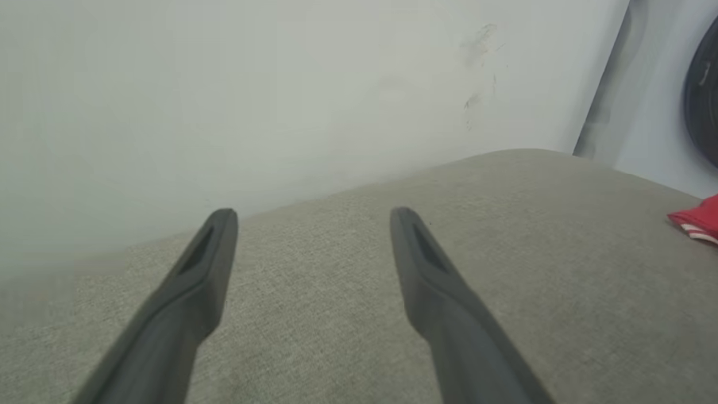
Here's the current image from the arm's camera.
In this photo, of the point at column 357, row 328 and the pale wall @ column 217, row 63, the more distant one is the pale wall @ column 217, row 63.
The point at column 438, row 115 sits 648 mm from the camera.
Out of the point at column 607, row 103 and the point at column 361, row 32, the one further from the camera is the point at column 607, row 103.
Seen from the camera, of the point at column 405, row 364 and the point at column 441, row 348 the further one is the point at column 405, row 364.
From the viewpoint of this photo, the point at column 331, row 67 is 482 mm away.
The direct distance between the point at column 357, row 328 and the pale wall @ column 217, row 63 works out to 315 mm.
